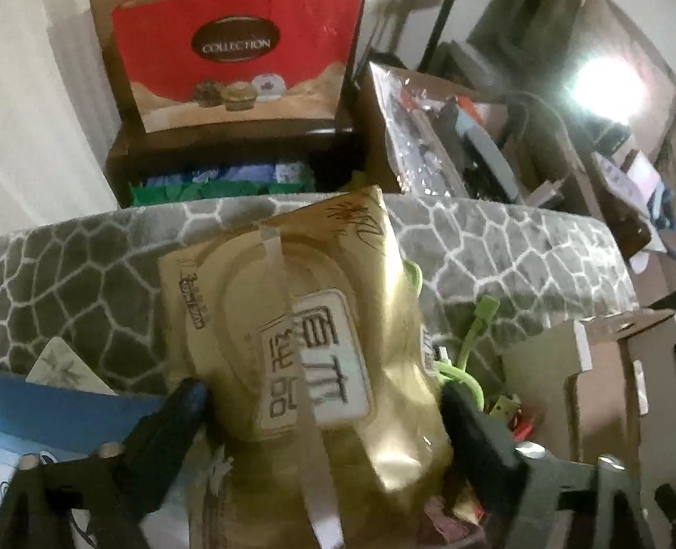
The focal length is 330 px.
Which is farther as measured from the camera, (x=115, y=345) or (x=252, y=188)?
(x=252, y=188)

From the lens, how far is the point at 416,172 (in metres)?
0.45

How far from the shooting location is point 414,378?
84 mm

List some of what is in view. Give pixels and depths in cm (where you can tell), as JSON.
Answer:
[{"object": "gray patterned blanket", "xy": [76, 283], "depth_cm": 14.7}, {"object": "green cord", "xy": [486, 310]}]

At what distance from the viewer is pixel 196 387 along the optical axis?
3.58 inches

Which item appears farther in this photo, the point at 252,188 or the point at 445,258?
the point at 252,188

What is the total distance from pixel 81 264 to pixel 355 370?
0.585 feet

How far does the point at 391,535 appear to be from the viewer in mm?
64

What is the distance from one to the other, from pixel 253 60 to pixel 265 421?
46.2cm

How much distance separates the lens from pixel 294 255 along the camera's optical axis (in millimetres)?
98

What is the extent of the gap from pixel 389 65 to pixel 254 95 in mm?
440

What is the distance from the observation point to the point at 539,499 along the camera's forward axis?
48mm

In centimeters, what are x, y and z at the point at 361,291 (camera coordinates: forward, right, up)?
(8.9, 0.6, -0.5)

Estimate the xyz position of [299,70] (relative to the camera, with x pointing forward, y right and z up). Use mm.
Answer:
(412, -52, 304)

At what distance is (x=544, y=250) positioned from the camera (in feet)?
0.74

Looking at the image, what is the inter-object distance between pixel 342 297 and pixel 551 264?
0.21 metres

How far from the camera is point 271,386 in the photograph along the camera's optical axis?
3.34 inches
